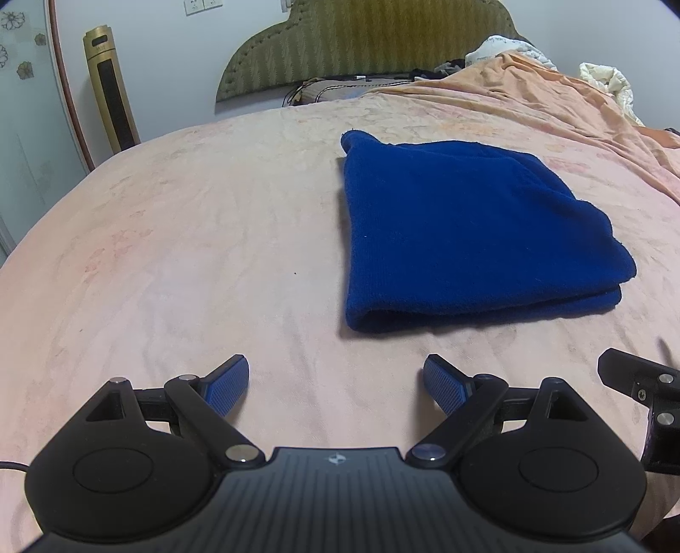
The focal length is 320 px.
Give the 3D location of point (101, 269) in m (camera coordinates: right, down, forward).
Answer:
(-0.233, -0.011, 0.250)

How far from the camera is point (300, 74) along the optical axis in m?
1.240

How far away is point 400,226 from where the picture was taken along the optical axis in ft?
0.666

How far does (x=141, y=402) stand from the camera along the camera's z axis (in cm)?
8.2

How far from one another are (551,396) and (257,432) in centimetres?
12.6

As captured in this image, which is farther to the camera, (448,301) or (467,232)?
(467,232)

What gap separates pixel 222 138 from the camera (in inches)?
20.62

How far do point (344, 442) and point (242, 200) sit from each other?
0.268 meters

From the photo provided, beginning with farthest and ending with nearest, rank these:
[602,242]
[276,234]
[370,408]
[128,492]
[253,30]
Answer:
[253,30] → [276,234] → [602,242] → [370,408] → [128,492]

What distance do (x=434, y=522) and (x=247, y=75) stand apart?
5.065 ft

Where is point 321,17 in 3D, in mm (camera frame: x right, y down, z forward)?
(-72, -1204, 1080)

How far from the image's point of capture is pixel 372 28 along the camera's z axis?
116.9 cm

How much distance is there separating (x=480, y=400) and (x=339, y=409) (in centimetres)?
8.1

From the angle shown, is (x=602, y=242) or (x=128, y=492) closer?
(x=128, y=492)

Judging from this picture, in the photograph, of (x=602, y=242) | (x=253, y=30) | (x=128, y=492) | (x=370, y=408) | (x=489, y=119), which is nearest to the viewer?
(x=128, y=492)

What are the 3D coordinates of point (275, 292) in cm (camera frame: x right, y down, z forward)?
(-4.2, 0.8, 21.0)

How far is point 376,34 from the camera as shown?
1.194 m

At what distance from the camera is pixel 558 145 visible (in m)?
0.384

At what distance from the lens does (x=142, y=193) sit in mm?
376

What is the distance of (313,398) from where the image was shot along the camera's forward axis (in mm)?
151

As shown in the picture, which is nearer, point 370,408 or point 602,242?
point 370,408

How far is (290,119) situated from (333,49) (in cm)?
99.6

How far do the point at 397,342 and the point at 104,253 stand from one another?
12.04 inches
